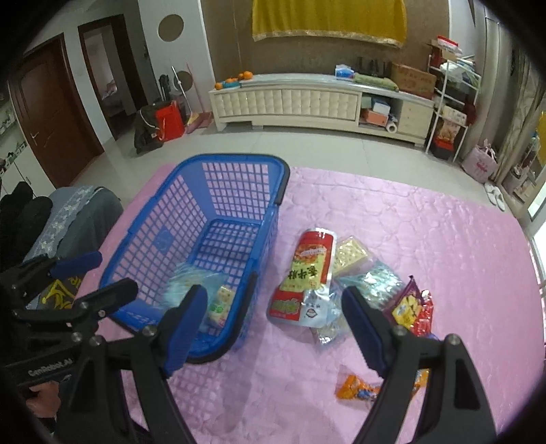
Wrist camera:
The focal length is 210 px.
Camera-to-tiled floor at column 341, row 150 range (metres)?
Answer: 1.266
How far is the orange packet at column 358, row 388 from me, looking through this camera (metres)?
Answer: 0.181
